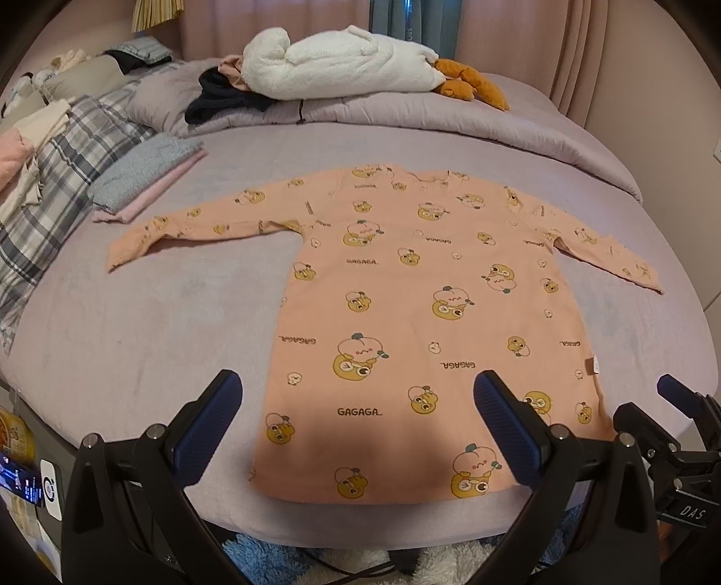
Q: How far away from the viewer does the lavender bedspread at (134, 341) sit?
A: The camera sees the lavender bedspread at (134, 341) at a depth of 0.261 m.
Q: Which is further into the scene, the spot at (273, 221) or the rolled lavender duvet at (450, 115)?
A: Comparing the spot at (273, 221) with the rolled lavender duvet at (450, 115), the object at greater depth is the rolled lavender duvet at (450, 115).
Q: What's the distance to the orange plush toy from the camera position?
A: The z-distance from the camera to the orange plush toy is 0.656 m.
